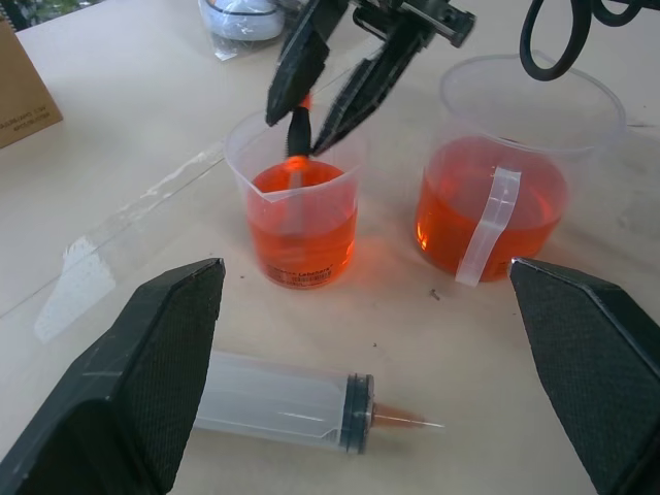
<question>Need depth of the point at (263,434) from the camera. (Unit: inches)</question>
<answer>7.6</answer>
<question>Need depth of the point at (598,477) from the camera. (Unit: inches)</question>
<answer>2.6</answer>
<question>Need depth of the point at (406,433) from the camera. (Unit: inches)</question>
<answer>7.9</answer>
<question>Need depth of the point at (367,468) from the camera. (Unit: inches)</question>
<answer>7.5</answer>
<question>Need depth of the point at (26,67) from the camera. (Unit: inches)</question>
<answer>12.6</answer>
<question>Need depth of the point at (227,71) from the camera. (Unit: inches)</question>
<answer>16.7</answer>
